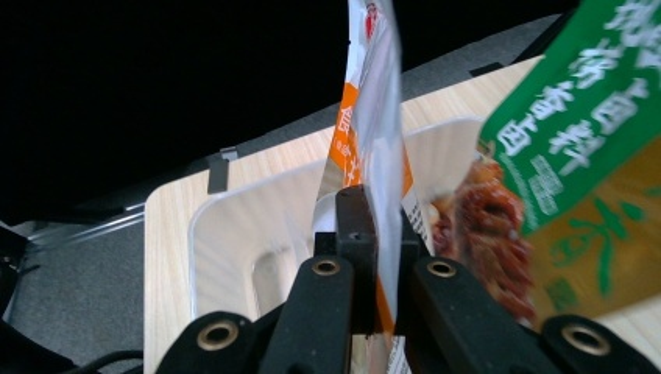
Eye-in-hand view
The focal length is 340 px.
For this image, determine the depth of the spot at x=625, y=282.
Options: 19.3 centimeters | 13.3 centimeters
Answer:
13.3 centimeters
Can you tell if the spot at x=476, y=144 is more than 60 centimeters away from the camera?
Options: No | Yes
Answer:
No
What's the camera depth reading for the spot at x=267, y=257?
Options: 288.7 centimeters | 65.8 centimeters | 31.4 centimeters | 137.8 centimeters
Answer:
31.4 centimeters
How far into the scene is the spot at x=354, y=217, counting from the camera?
Options: 38.1 centimeters | 78.9 centimeters | 8.9 centimeters | 18.4 centimeters
Answer:
8.9 centimeters
